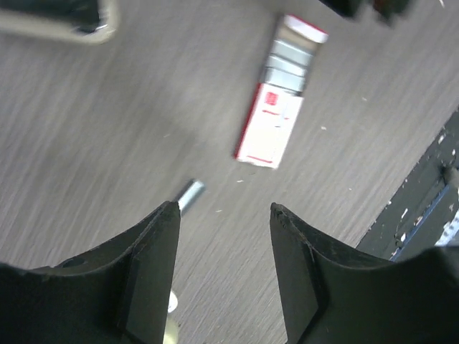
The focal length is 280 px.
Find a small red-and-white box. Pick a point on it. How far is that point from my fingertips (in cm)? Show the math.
Where the fingertips would meet: pixel (223, 208), depth ≈ 14.9 cm
Small red-and-white box: pixel (272, 124), depth ≈ 24.1 cm
Forward = object depth - fingertip depth = 24.1 - 14.9 = 9.2 cm
Right of the fingertips ≈ 3.9 cm
Down from the fingertips ≈ -6.0 cm
Straight-line distance = √(forward² + right² + down²) = √(9.2² + 3.9² + (-6.0)²) = 11.7 cm
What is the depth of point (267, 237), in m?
0.29
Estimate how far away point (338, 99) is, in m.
0.26
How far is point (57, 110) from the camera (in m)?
0.21
